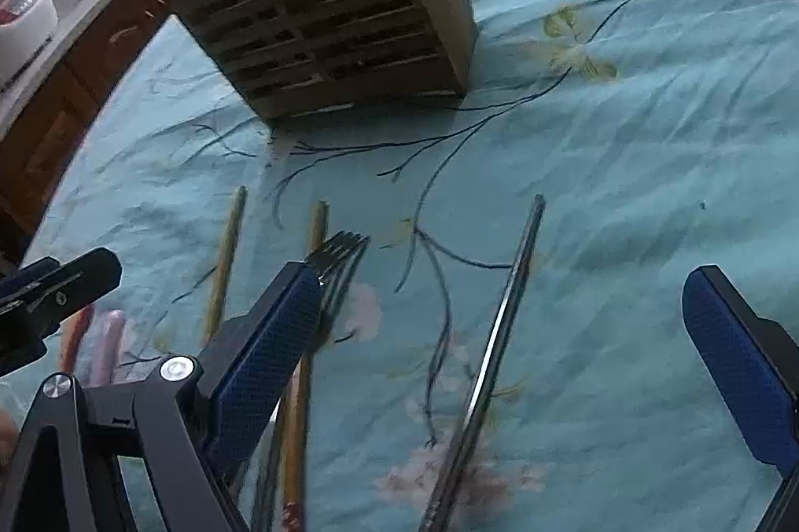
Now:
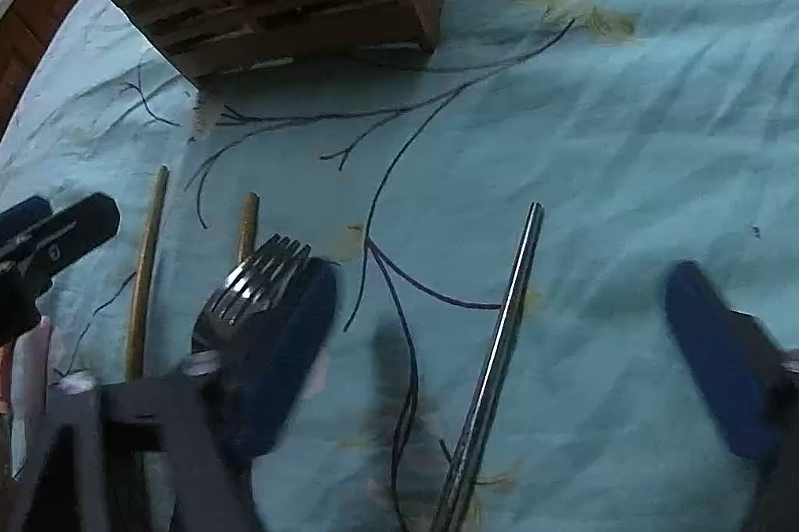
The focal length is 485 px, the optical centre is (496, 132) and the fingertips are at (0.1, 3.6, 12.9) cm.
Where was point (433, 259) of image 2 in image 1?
[466, 237]
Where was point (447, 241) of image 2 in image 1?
[476, 224]
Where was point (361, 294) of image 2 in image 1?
[409, 266]
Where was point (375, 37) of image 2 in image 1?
[420, 86]
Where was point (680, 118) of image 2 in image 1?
[650, 131]
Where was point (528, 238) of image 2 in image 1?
[533, 219]
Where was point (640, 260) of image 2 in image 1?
[617, 228]
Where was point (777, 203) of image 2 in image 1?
[723, 186]
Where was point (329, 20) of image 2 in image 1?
[385, 72]
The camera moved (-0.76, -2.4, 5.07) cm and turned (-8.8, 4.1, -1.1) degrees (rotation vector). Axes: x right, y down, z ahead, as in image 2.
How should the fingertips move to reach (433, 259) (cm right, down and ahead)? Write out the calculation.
Match in image 1: (466, 237)
Lens distortion: small
With the camera's turn undone = (466, 237) rotated by (8.8, -4.1, 1.1) degrees = (431, 160)
Shift in y = 160 − 259 = -99 px
Pixels from centre = 160 − 132 = 28 px
Depth = (focal length × move down − pixels from centre × move ahead) ÷ shift = (485 × (-2.4) − 28 × 5.07) ÷ (-99) = (-1164 − 141.96) ÷ (-99) = -1305.96 ÷ (-99) = 13.2 cm
Right of the camera ≈ -1.8 cm
Down from the camera ≈ 3.6 cm
From the fingertips = (right, down, depth) − fingertips = (-1.8, 3.6, 13.2) − (0.1, 3.6, 12.9) = (-1.9, 0.0, 0.3) cm
Between the fingers? yes
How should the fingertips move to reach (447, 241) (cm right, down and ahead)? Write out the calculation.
Match in image 1: (476, 224)
Lens distortion: small
With the camera's turn undone = (476, 224) rotated by (8.8, -4.1, 1.1) degrees = (441, 148)
Shift in y = 148 − 241 = -93 px
Pixels from centre = 148 − 132 = 16 px
Depth = (focal length × move down − pixels from centre × move ahead) ÷ shift = (485 × (-2.4) − 16 × 5.07) ÷ (-93) = (-1164 − 81.12) ÷ (-93) = -1245.12 ÷ (-93) = 13.4 cm
Right of the camera = (x − centre x) × depth ÷ focal length = (447 − 496) × 13.4 ÷ 485 = -1.4 cm
Down from the camera = (y − centre y) × depth ÷ focal length = (241 − 132) × 13.4 ÷ 485 = 3.0 cm
From the fingertips = (right, down, depth) − fingertips = (-1.4, 3.0, 13.4) − (0.1, 3.6, 12.9) = (-1.5, -0.6, 0.5) cm
Between the fingers? maybe
